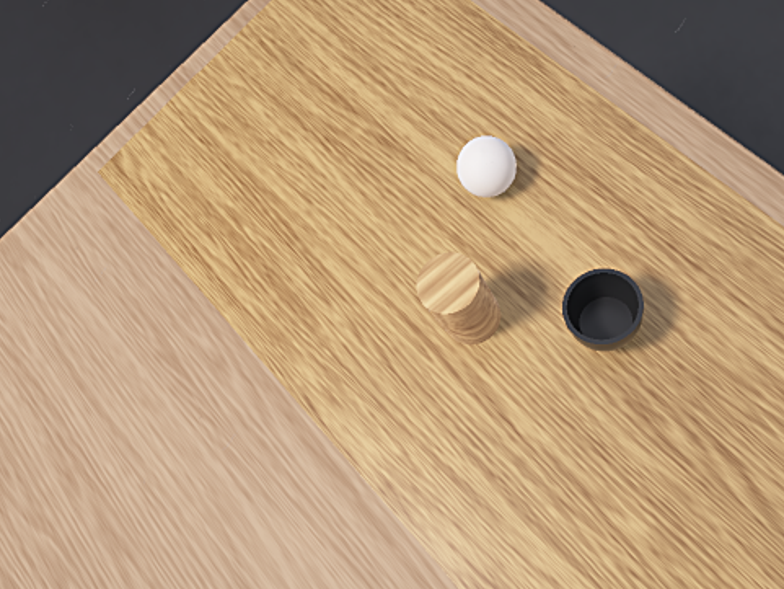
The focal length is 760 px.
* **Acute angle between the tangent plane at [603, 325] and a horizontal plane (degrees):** 0
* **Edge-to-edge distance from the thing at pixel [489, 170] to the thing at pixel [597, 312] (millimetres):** 89
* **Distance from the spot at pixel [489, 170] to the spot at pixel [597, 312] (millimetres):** 115
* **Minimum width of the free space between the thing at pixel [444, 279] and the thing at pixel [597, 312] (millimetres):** 45
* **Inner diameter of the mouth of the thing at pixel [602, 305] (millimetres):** 42
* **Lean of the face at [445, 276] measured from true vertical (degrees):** 90
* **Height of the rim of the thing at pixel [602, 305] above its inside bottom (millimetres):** 30
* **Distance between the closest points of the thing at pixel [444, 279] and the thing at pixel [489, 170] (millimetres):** 60
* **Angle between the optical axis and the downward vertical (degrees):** 28
